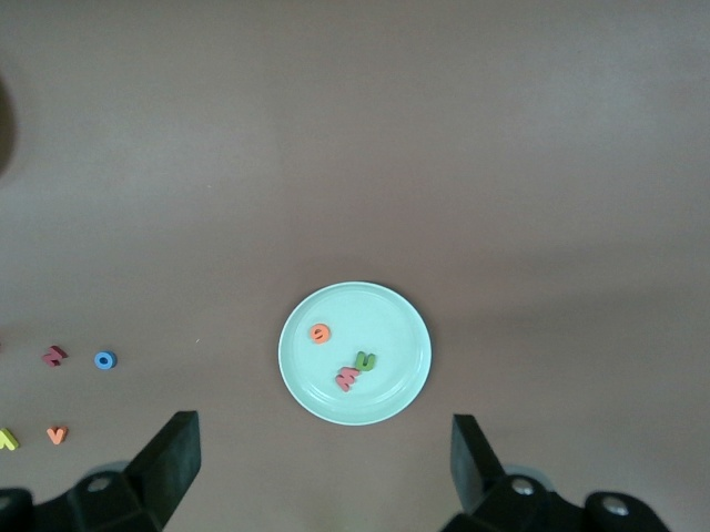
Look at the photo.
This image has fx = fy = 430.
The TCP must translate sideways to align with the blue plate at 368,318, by 2.9 centimeters right.
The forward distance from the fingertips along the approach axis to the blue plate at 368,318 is 39.9 centimeters.
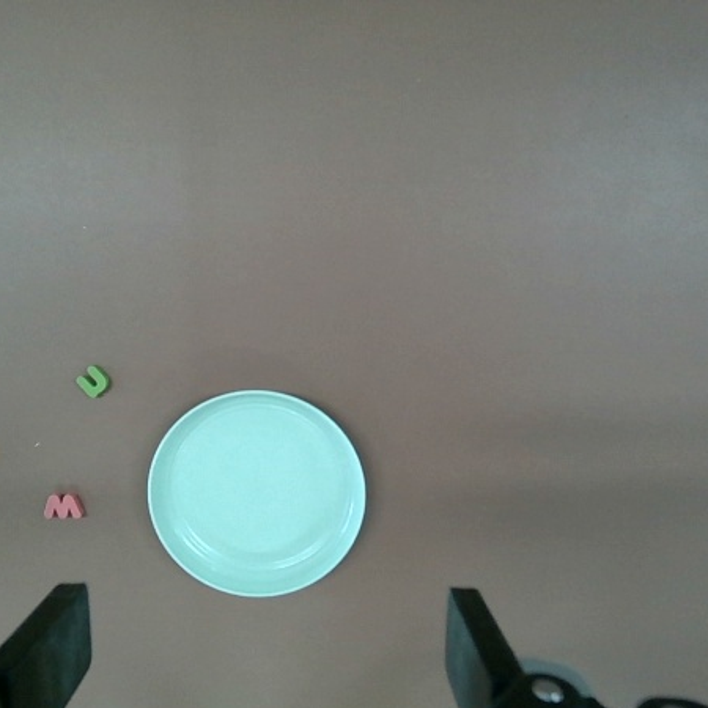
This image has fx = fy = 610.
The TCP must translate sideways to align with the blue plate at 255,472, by 4.0 centimeters left.
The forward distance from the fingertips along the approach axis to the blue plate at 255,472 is 40.1 centimeters.
